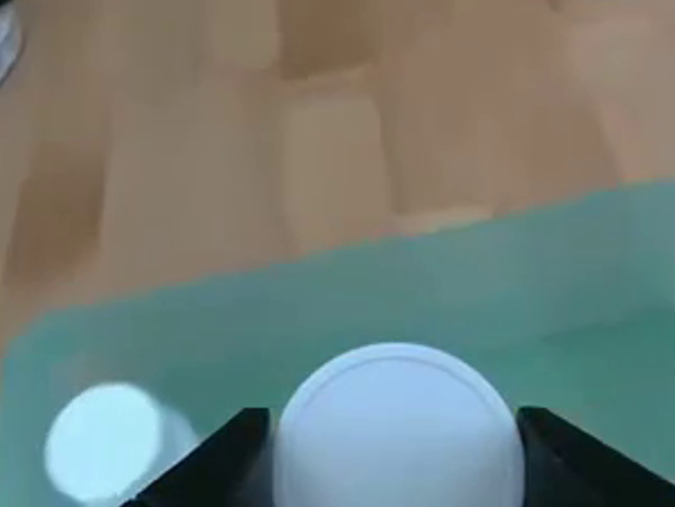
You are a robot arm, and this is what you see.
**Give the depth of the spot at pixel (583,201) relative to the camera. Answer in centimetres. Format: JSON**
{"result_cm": 23.7}

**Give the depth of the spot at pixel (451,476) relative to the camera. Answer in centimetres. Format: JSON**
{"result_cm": 9.7}

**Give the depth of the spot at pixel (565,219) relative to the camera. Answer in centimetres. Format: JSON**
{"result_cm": 23.8}

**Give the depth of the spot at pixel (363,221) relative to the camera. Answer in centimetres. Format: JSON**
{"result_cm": 33.0}

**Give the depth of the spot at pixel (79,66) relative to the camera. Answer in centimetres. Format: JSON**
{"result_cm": 43.1}

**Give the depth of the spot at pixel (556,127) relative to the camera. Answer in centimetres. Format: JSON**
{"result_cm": 34.6}

